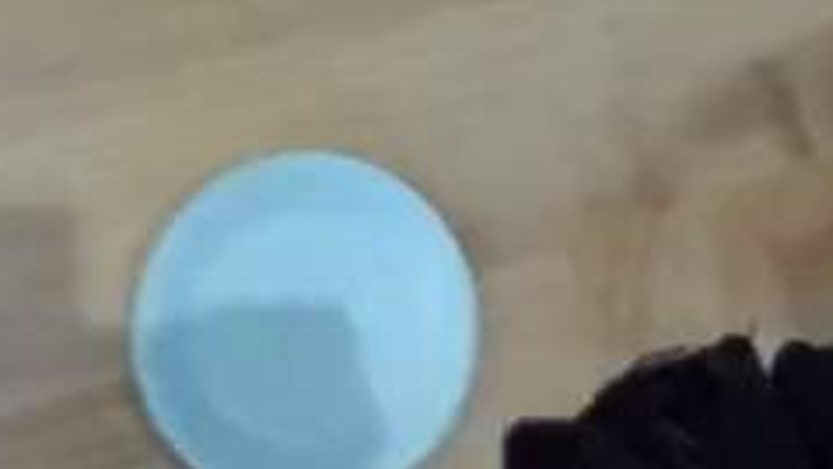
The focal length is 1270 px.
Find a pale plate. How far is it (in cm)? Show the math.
Pixel: (302, 327)
Endpoints: (127, 330), (477, 330)
Size in pixels = 477 − 127 = 350 px
Actual size ≈ 11.6 cm
Depth = focal length × actual size / size in pixels = 1270 × 11.6 / 350 = 42.1 cm
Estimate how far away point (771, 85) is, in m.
0.51
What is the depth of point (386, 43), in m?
0.44
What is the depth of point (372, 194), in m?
0.42
